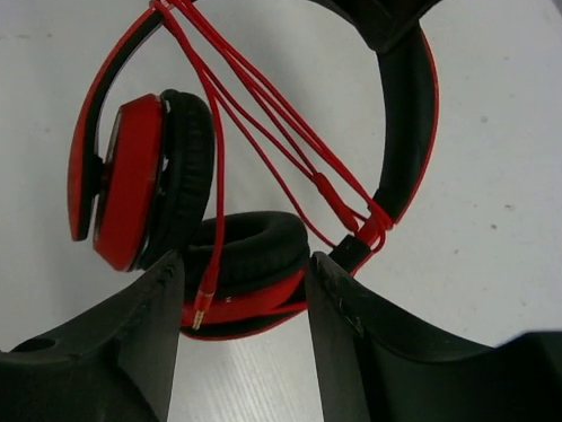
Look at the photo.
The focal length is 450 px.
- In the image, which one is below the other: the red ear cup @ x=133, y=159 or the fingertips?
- The fingertips appear below the red ear cup @ x=133, y=159 in the image.
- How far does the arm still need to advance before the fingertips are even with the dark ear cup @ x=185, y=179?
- 0.049 m forward.
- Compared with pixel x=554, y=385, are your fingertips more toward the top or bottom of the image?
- The fingertips are closer to the top edge than pixel x=554, y=385.
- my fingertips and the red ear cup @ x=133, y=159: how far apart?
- Something like 0.073 m.
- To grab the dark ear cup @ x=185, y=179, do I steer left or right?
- For the dark ear cup @ x=185, y=179, it's left.
